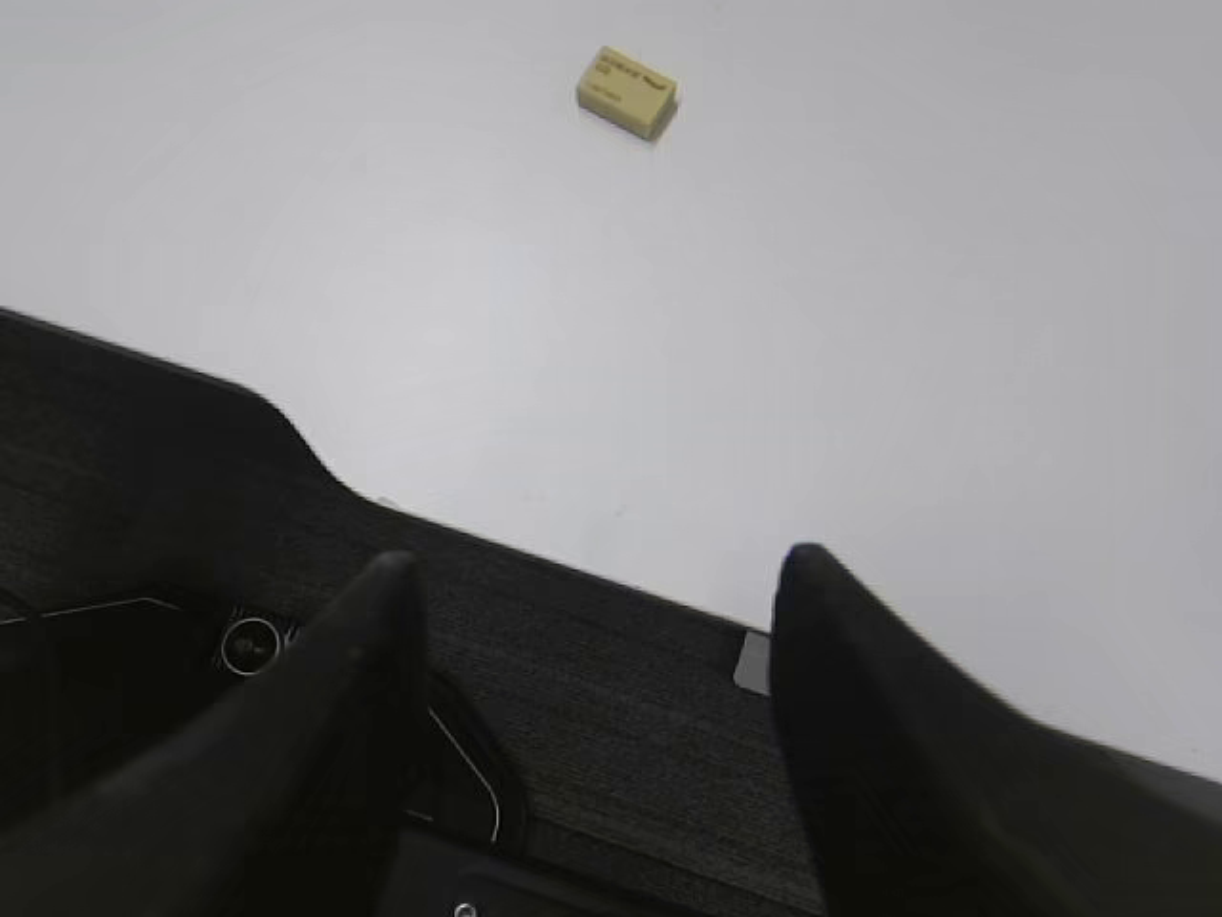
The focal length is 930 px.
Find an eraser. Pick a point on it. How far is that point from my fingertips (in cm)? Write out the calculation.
Where the fingertips would meet: at (605, 620), depth: about 12.1 cm
Eraser: at (621, 90), depth: about 34.7 cm
Ahead = object depth - fingertip depth = 34.7 - 12.1 = 22.6 cm
Right of the fingertips: about 0.4 cm
Down from the fingertips: about -14.8 cm
Straight-line distance = sqrt(ahead^2 + right^2 + down^2) = sqrt(22.6^2 + 0.4^2 + (-14.8)^2) = 27.0 cm
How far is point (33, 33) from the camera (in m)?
0.357
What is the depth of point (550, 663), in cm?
100.0
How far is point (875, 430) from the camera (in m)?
0.326
